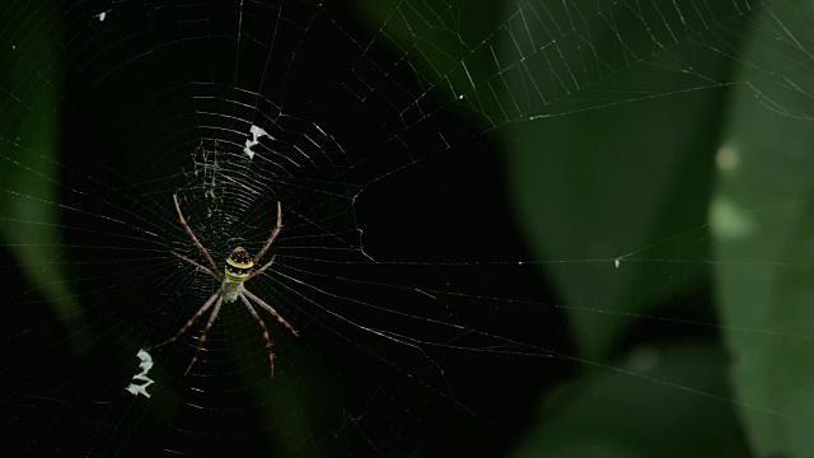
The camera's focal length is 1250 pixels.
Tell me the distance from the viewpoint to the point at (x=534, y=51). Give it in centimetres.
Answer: Approximately 15.9 cm.
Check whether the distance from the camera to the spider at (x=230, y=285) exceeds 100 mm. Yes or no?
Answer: yes
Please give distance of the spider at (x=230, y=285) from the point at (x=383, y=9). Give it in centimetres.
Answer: I'd say 10.8 cm.
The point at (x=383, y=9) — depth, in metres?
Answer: About 0.163 m from the camera.
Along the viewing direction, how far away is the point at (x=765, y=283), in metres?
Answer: It's about 0.152 m away.
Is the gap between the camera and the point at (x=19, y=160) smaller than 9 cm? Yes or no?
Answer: no
